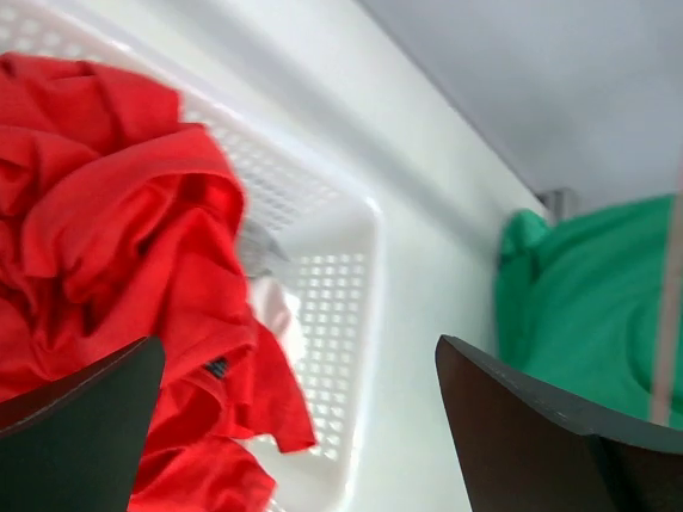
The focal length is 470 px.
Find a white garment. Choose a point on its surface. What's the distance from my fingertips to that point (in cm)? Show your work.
Where the fingertips would meet: pixel (298, 345), depth ≈ 14.9 cm
White garment: pixel (275, 307), depth ≈ 32.9 cm
Forward = object depth - fingertip depth = 32.9 - 14.9 = 18.0 cm
Right of the fingertips ≈ -1.8 cm
Down from the fingertips ≈ -0.6 cm
Total distance = √(forward² + right² + down²) = √(18.0² + (-1.8)² + (-0.6)²) = 18.1 cm
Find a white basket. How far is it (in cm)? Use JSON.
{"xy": [322, 217], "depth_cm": 41.1}
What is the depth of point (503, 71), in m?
0.630
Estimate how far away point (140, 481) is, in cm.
23.3
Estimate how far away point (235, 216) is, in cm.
26.7
